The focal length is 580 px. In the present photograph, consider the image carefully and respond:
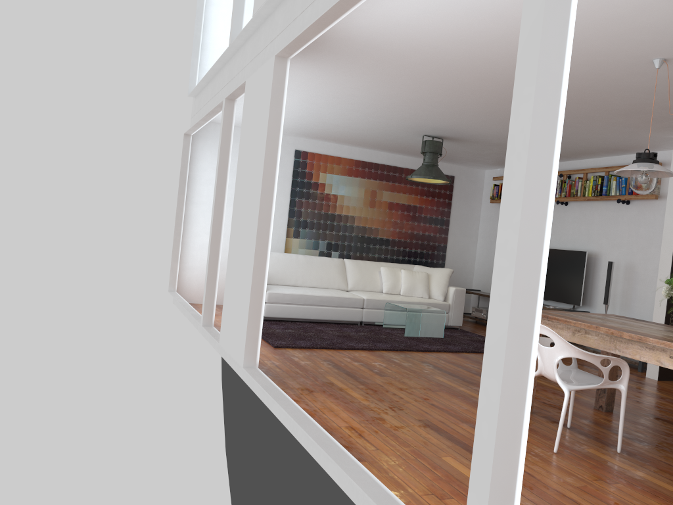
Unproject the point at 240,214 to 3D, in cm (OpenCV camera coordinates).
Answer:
(-71, -28, 434)

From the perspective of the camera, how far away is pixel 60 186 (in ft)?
27.0

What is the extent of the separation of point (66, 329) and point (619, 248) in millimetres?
7302

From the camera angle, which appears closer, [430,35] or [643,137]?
[430,35]

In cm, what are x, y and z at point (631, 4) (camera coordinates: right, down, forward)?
(158, -133, 312)

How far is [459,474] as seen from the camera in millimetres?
2880

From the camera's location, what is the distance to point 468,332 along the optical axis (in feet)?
26.0

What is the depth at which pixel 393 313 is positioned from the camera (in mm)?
7532

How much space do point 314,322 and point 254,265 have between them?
352 centimetres

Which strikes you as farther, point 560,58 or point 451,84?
point 451,84

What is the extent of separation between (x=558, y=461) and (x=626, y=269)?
15.0ft

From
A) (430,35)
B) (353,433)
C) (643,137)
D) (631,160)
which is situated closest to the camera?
(353,433)

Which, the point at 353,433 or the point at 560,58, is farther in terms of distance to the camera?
the point at 353,433

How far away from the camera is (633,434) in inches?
153

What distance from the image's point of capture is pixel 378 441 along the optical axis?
3234 millimetres

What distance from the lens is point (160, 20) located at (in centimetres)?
861

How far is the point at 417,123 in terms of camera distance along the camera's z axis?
6.67 meters

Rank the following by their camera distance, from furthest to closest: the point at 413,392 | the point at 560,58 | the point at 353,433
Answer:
the point at 413,392, the point at 353,433, the point at 560,58

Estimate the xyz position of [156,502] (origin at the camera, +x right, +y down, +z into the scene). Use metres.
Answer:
(-2.30, 3.19, 7.42)

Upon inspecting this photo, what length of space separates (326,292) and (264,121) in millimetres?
3684

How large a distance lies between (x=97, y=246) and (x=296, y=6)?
595cm

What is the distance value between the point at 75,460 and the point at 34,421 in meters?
0.70

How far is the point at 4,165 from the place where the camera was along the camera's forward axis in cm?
764
